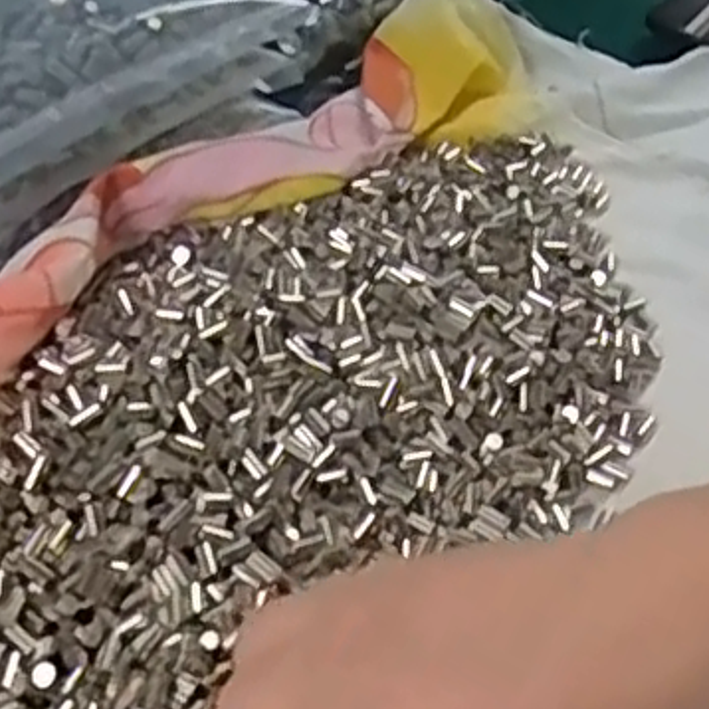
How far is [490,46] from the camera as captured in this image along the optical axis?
555 millimetres

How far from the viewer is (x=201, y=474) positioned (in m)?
0.388

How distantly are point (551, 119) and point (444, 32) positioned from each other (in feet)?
0.226

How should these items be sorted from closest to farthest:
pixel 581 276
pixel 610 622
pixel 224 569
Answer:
pixel 610 622 → pixel 224 569 → pixel 581 276

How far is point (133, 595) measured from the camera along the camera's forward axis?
1.198 ft

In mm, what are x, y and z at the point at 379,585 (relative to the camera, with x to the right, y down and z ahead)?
(7, 58, 300)

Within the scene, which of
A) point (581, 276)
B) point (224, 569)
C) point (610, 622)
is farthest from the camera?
point (581, 276)

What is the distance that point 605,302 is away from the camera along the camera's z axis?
458 millimetres

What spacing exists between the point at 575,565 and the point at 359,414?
0.140 meters

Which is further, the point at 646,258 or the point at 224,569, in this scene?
the point at 646,258

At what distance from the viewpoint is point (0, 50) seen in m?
0.421

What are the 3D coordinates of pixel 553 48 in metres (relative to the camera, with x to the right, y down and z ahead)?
(0.106, -0.164, 0.587)

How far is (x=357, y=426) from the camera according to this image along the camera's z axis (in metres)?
0.407

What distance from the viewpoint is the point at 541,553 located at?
0.946 ft

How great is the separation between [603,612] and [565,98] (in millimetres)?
342

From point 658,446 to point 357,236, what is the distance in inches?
5.73

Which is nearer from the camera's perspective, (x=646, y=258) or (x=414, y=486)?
(x=414, y=486)

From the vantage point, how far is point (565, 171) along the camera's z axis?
1.726 feet

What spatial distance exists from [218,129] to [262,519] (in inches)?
7.76

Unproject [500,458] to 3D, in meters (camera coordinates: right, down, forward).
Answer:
(0.052, 0.036, 0.405)

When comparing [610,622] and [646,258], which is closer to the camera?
[610,622]

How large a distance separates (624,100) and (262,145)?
0.189m

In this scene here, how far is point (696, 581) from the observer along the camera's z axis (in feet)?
0.907
